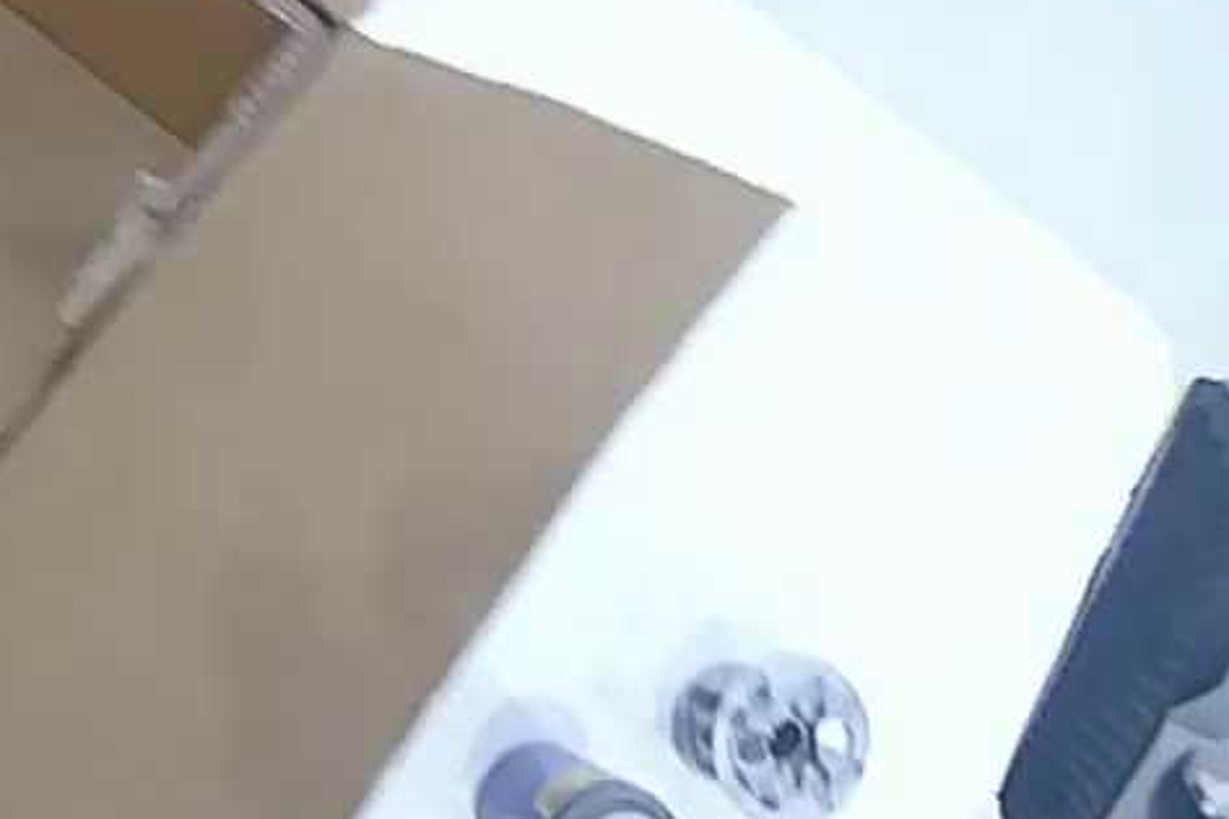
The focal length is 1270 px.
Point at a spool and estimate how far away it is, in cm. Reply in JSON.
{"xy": [770, 742], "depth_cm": 41.7}
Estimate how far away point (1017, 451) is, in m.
0.51
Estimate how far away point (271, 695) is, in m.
0.22
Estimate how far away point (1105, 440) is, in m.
0.52
